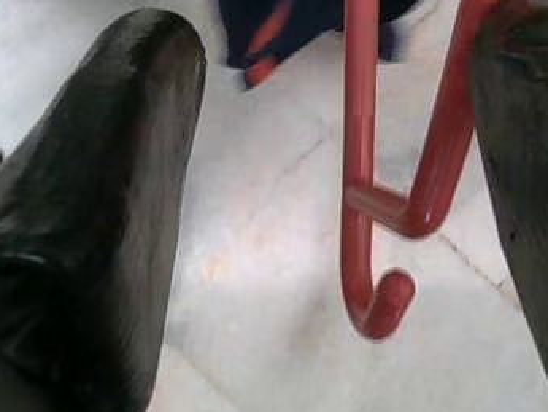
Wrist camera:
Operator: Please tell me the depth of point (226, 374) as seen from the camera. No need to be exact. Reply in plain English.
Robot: Looking through the camera, point (226, 374) is about 74cm away.
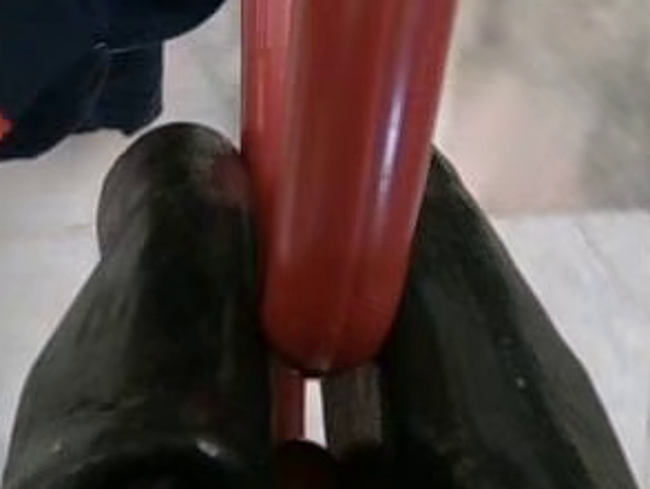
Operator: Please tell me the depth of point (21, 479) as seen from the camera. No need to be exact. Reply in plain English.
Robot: Looking through the camera, point (21, 479) is about 7cm away.
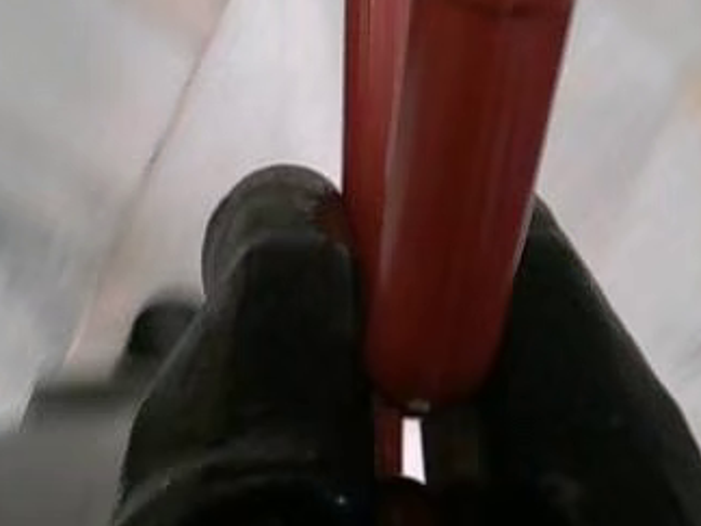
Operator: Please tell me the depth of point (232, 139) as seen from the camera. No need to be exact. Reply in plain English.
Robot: Looking through the camera, point (232, 139) is about 59cm away.
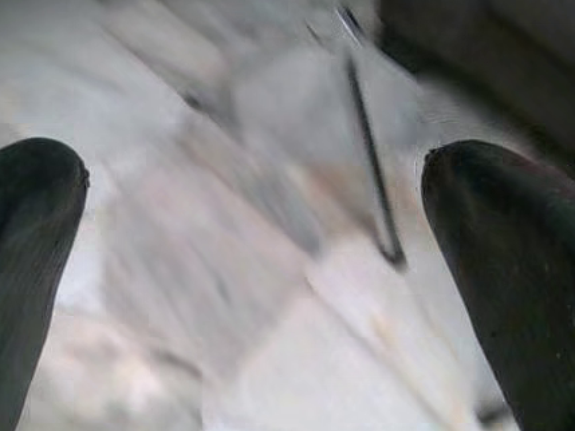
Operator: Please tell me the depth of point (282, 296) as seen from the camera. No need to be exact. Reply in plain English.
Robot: Looking through the camera, point (282, 296) is about 77cm away.
